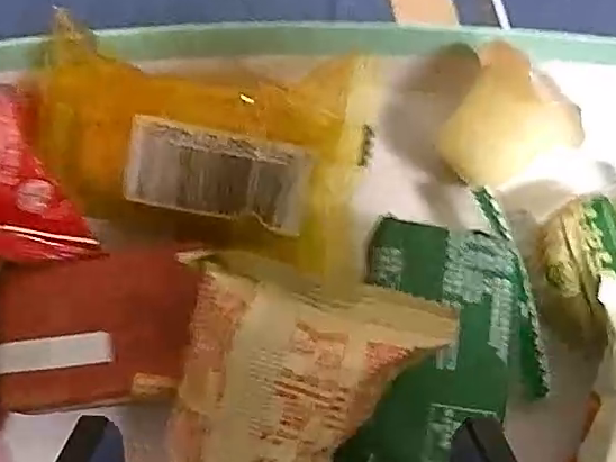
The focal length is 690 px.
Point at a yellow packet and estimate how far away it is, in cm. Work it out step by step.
Pixel: (250, 164)
Endpoints: (38, 120), (359, 170)
Size in the image = sqrt((359 - 38)^2 + (170 - 120)^2) = 325 px
Physical size: about 9.3 cm
Distance = focal length * physical size / size in the image = 690 * 9.3 / 325 = 19.7 cm
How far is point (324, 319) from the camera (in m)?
0.153
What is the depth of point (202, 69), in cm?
21.8
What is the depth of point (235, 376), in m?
0.148
